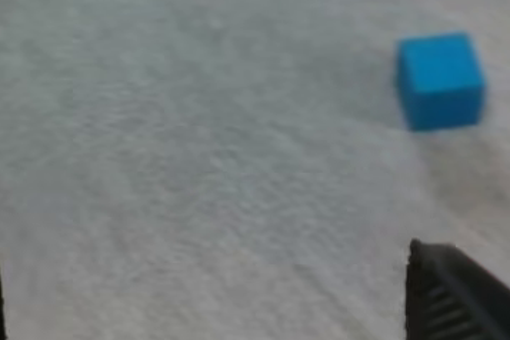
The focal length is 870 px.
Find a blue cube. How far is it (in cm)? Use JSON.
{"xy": [440, 77], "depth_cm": 49.2}
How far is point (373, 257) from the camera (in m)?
0.468
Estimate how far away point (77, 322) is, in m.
0.461
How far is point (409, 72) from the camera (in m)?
0.501
